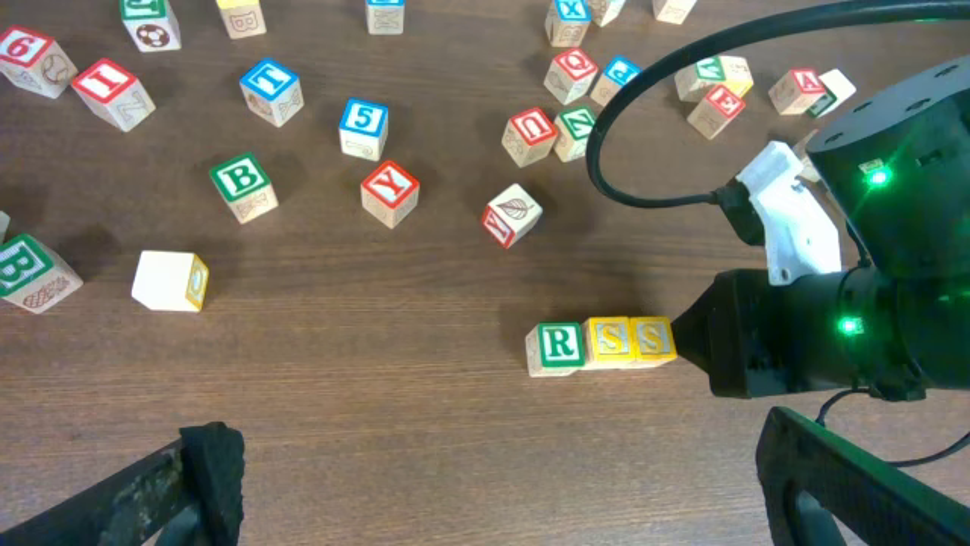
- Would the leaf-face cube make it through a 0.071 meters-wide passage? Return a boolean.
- true
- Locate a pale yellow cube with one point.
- x=168, y=281
